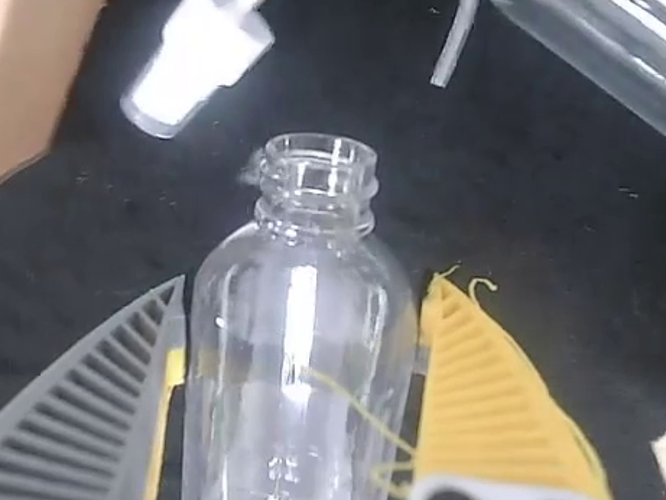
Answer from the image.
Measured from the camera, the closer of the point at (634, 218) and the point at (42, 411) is the point at (42, 411).
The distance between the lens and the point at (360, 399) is 120 mm.
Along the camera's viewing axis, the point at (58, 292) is 229 mm out.
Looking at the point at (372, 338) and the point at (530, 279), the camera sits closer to the point at (372, 338).
